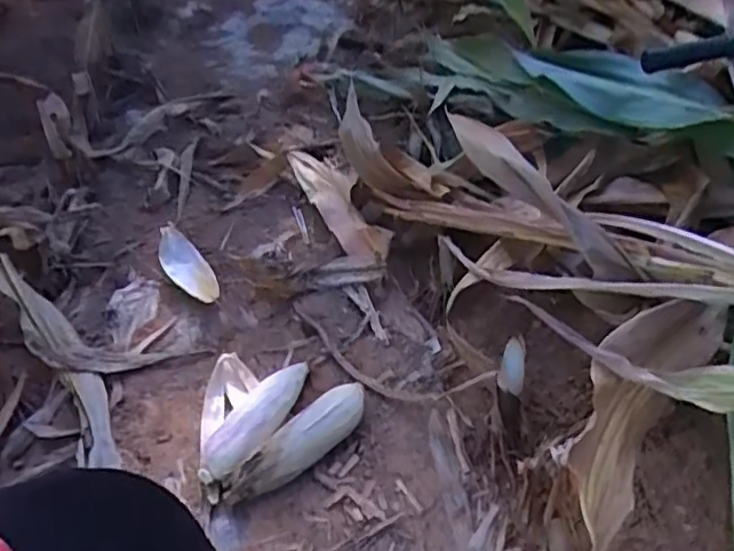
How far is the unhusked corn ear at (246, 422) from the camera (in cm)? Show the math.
Edge pixels: (307, 364), (200, 476)
True size ≈ 20.3 cm
Apparent size = sqrt((307 - 200)^2 + (476 - 364)^2) = 155 px
Focal length ≈ 690 px
Depth = focal length * true size / apparent size = 690 * 20.3 / 155 = 90.4 cm
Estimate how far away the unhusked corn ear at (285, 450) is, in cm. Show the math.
Edge pixels: (225, 502), (364, 390)
True size ≈ 22.5 cm
Apparent size = sqrt((364 - 225)^2 + (502 - 390)^2) = 179 px
Depth = focal length * true size / apparent size = 690 * 22.5 / 179 = 86.7 cm
